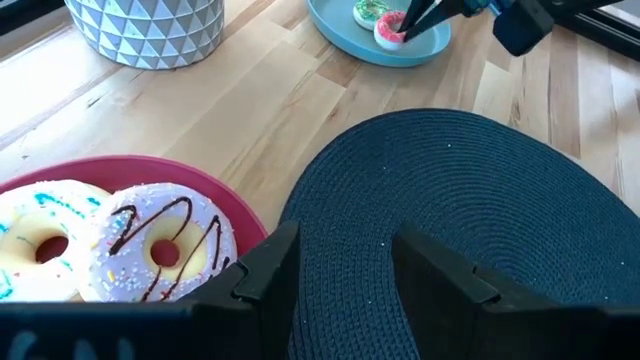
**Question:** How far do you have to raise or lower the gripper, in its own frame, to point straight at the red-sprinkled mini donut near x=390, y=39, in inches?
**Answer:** The gripper should go 3.3 inches up.

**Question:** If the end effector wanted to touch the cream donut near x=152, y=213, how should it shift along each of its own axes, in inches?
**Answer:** Move the gripper 4.1 inches left, 0.8 inches down and 2.5 inches forward.

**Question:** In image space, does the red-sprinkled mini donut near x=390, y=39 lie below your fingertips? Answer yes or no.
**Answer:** No.

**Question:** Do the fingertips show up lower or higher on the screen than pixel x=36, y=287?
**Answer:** The fingertips are higher in the image.

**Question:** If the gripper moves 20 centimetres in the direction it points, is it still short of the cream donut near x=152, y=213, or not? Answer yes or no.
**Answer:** No.

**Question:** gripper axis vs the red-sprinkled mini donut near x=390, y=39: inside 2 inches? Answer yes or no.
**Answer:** No.

